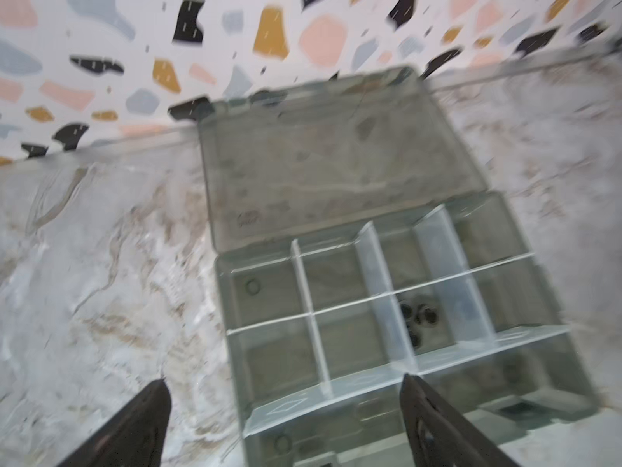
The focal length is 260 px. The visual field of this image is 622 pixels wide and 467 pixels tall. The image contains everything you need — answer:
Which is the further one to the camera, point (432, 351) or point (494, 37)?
point (494, 37)

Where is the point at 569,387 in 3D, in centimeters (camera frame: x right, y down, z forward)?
(23.5, 13.2, 25.6)

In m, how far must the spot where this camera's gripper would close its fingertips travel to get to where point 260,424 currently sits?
0.142

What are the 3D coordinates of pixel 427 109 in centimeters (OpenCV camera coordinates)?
(15.1, -15.2, 36.8)

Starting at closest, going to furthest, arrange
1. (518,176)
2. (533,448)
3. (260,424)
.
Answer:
(260,424), (533,448), (518,176)

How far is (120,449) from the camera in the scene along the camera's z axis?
6.1 cm

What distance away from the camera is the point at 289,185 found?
315 millimetres

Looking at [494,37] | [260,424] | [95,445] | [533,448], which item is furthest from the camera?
[494,37]

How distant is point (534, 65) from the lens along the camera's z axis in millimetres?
412

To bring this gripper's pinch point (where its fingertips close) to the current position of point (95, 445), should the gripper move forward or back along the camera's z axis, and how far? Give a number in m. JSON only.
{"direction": "back", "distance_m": 0.033}

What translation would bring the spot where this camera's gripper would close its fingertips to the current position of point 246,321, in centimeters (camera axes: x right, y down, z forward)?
(-5.8, 3.0, 17.2)

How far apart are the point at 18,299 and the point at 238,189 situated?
0.255 meters

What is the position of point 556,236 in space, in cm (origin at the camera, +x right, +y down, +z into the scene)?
(28.3, 0.4, 33.2)

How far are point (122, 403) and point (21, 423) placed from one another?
9.4cm

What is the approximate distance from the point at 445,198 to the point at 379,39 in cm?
19.6

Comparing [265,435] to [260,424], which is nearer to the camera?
[260,424]

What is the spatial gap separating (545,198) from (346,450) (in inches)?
13.91

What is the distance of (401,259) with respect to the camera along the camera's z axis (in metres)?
0.302

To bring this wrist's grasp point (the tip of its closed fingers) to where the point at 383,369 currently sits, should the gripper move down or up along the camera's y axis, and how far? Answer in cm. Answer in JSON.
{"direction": "down", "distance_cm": 6.7}

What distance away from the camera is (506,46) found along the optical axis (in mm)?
416

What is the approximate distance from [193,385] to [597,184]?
0.517 metres

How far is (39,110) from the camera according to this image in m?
0.263

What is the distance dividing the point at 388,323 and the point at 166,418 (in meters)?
0.211

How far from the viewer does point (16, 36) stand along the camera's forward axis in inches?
8.14

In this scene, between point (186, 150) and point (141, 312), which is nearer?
point (141, 312)

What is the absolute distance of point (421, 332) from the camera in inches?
11.04

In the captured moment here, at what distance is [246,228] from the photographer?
0.293 m
